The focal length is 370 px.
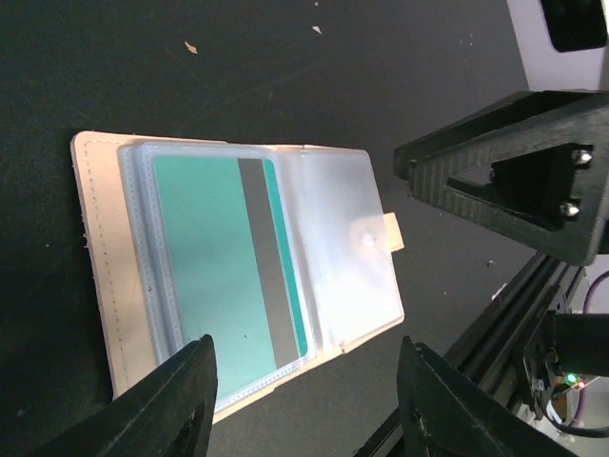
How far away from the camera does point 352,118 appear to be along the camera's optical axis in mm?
228

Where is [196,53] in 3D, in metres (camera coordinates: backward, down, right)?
(-0.156, -0.075, -0.046)

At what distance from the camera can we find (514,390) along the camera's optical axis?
0.335 metres

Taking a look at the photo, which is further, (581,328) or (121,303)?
(581,328)

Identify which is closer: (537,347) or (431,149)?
(431,149)

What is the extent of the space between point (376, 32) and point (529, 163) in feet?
0.511

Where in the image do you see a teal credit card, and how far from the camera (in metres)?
(205, 281), 0.133 metres

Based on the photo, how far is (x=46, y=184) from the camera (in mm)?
111

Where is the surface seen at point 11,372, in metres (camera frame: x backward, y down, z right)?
(-0.099, 0.038, -0.079)

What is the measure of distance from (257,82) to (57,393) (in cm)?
14.6

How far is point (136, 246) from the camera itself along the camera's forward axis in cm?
12.1

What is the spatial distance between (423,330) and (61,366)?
0.675ft

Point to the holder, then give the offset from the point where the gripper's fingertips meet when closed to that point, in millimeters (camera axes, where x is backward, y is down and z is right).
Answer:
(100, 267), offset (-20, -22, -64)

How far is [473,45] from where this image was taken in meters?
0.417

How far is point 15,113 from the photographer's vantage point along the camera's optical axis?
0.109 m

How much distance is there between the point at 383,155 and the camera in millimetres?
246

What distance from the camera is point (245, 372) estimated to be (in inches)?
5.43

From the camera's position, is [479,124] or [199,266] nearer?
[199,266]

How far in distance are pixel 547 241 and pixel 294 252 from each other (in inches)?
4.21
